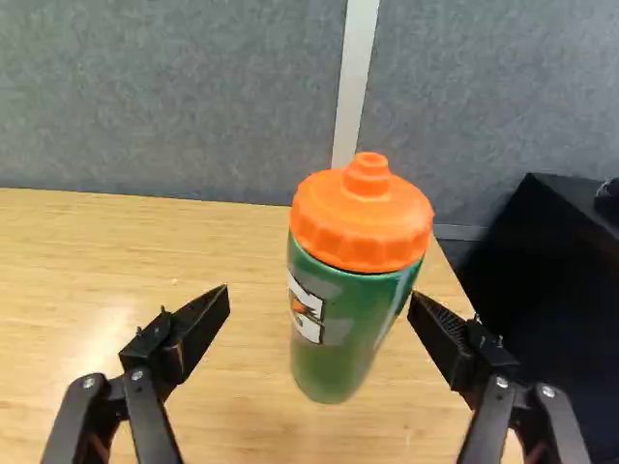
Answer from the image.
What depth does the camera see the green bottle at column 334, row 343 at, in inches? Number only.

5.6

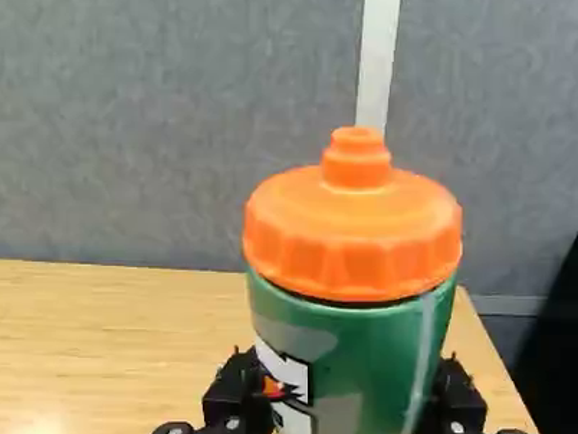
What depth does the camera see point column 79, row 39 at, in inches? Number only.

20.3

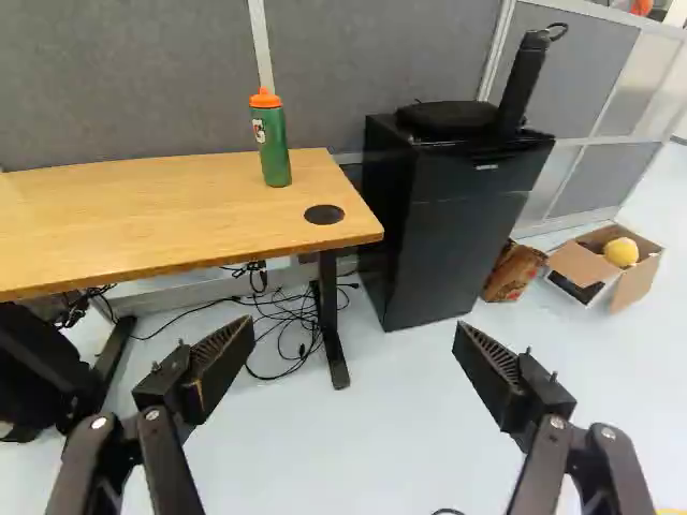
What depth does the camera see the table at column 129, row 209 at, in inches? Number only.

23.3

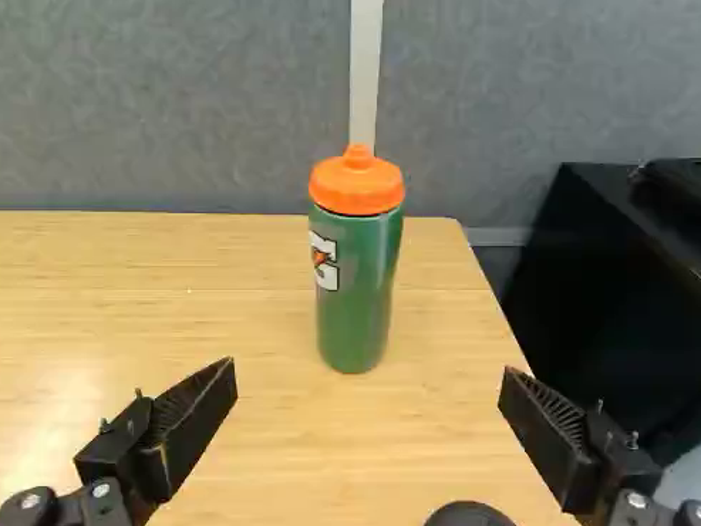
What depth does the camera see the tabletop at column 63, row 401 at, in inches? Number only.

12.8

